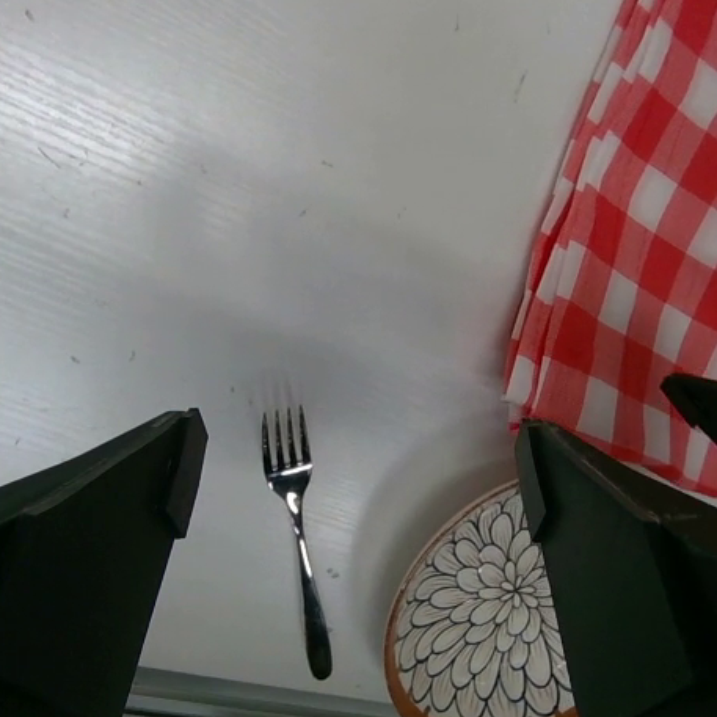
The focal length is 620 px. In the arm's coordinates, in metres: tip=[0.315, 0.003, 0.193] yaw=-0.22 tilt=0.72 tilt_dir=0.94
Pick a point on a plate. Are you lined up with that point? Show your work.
Plate: at (473, 644)
Where the gripper would land, going straight down: (257, 317)
Offset right in the image ≈ 0.131 m
Offset up in the image ≈ -0.226 m
Image right, in the arm's axes = (cos(yaw), sin(yaw)) = (cos(-0.22), sin(-0.22)) = (0.976, -0.218)
Image up, in the arm's axes = (-sin(yaw), cos(yaw)) = (0.218, 0.976)
Move = offset right × image right + offset up × image up = 0.131 × (0.976, -0.218) + (-0.226) × (0.218, 0.976) = (0.079, -0.249) m
New position = tip + move = (0.315, 0.003) + (0.079, -0.249) = (0.394, -0.246) m
Distance to move = √(0.079² + (-0.249)²) = 0.261 m
Lined up (within 0.02 m)? 0.261 ≥ 0.02, so no
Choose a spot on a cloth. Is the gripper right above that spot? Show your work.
Cloth: at (711, 237)
Where the gripper would land, going straight down: (257, 317)
Offset right in the image ≈ 0.277 m
Offset up in the image ≈ 0.038 m
Image right, in the arm's axes = (cos(yaw), sin(yaw)) = (cos(-0.22), sin(-0.22)) = (0.976, -0.218)
Image up, in the arm's axes = (-sin(yaw), cos(yaw)) = (0.218, 0.976)
Move = offset right × image right + offset up × image up = 0.277 × (0.976, -0.218) + 0.038 × (0.218, 0.976) = (0.279, -0.023) m
New position = tip + move = (0.315, 0.003) + (0.279, -0.023) = (0.594, -0.020) m
Distance to move = √(0.279² + (-0.023)²) = 0.280 m
Lined up (within 0.02 m)? 0.280 ≥ 0.02, so no
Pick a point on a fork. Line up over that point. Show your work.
Fork: at (289, 479)
Where the gripper would land, going straight down: (257, 317)
Offset right in the image ≈ 0.014 m
Offset up in the image ≈ -0.091 m
Image right, in the arm's axes = (cos(yaw), sin(yaw)) = (cos(-0.22), sin(-0.22)) = (0.976, -0.218)
Image up, in the arm's axes = (-sin(yaw), cos(yaw)) = (0.218, 0.976)
Move = offset right × image right + offset up × image up = 0.014 × (0.976, -0.218) + (-0.091) × (0.218, 0.976) = (-0.006, -0.092) m
New position = tip + move = (0.315, 0.003) + (-0.006, -0.092) = (0.309, -0.089) m
Distance to move = √((-0.006)² + (-0.092)²) = 0.092 m
Already lined up (within 0.02 m)? 0.092 ≥ 0.02, so no
